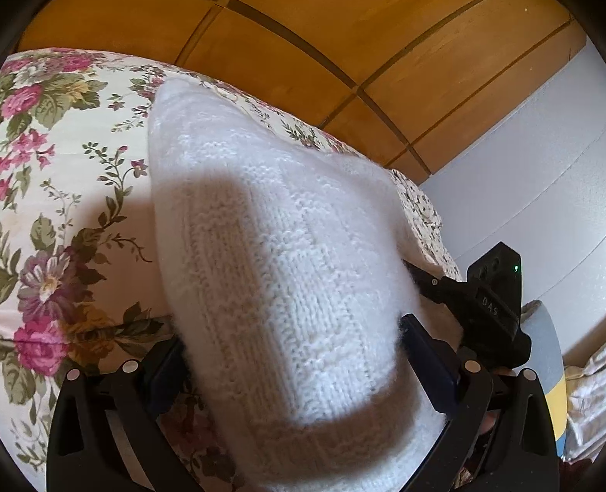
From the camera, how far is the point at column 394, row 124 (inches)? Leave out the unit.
24.5
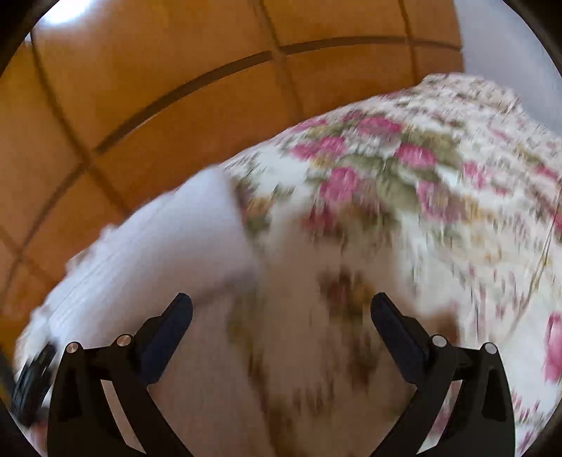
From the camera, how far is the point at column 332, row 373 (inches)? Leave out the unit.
3.7
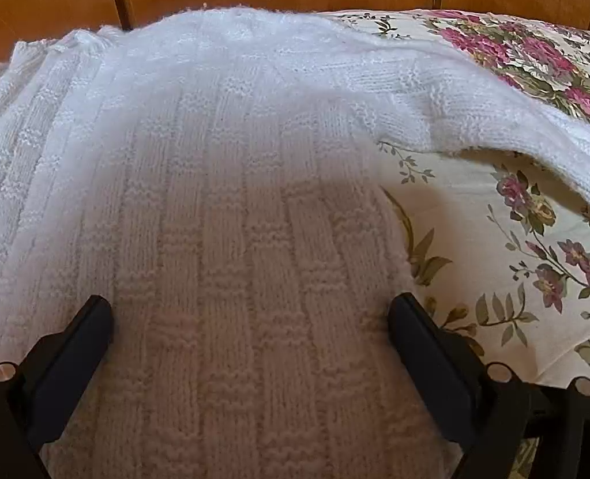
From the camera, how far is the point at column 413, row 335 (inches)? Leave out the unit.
3.7
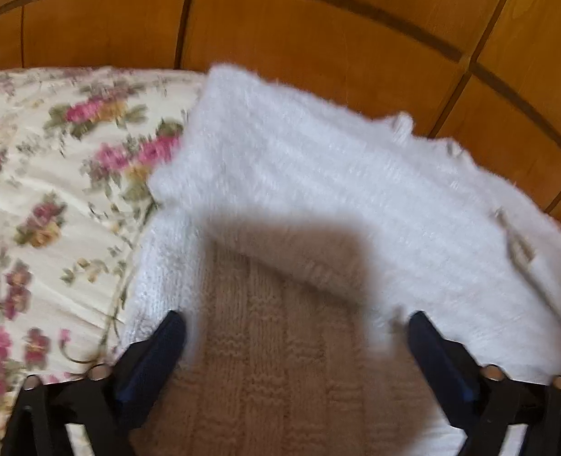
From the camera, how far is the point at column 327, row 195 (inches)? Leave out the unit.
6.1
